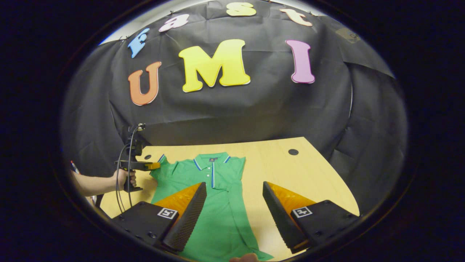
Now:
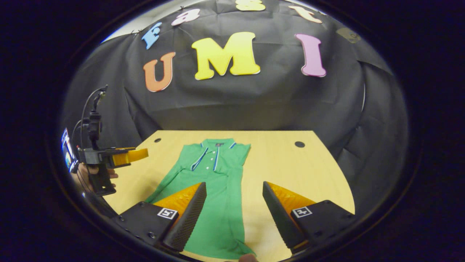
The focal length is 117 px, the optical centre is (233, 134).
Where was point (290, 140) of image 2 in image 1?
[284, 149]
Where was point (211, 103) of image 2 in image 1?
[200, 116]
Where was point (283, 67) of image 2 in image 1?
[273, 76]
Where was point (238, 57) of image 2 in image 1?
[227, 67]
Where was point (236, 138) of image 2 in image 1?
[229, 151]
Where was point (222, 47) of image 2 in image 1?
[211, 56]
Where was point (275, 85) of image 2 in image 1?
[265, 95]
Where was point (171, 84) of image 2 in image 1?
[157, 97]
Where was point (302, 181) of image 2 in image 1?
[301, 188]
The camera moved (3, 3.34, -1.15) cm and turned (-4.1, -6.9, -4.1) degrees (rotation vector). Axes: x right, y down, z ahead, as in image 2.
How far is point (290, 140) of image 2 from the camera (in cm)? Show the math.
Same point in image 1: (284, 149)
Lens distortion: too large to triangulate
Depth by eye ≈ 54.0 cm
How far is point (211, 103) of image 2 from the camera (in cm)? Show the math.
Same point in image 1: (200, 116)
Lens distortion: too large to triangulate
Depth by eye ≈ 60.6 cm
